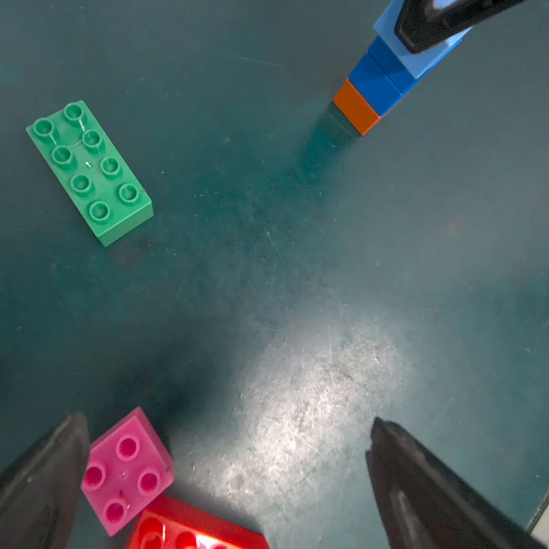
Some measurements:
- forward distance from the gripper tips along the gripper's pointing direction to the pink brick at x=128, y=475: 16 mm
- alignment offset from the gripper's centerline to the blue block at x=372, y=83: 82 mm to the right, 97 mm up
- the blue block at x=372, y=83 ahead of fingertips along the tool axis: 142 mm
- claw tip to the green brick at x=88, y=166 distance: 131 mm
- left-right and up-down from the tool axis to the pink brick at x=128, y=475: 43 mm to the left, 43 mm down
